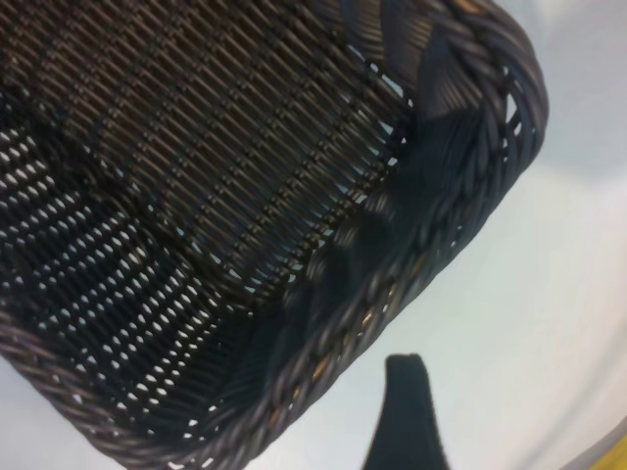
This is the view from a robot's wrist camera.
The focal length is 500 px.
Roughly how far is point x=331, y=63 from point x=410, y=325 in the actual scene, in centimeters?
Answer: About 15.0 cm, straight-line.
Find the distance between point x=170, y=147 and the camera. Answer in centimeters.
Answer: Close to 27.6 cm.
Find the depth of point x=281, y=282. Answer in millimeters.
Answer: Roughly 272 mm.
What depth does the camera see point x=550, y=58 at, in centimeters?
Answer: I'd say 27.9 cm.
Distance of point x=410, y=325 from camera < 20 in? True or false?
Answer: True.
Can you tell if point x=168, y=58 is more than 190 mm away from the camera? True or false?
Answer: True.
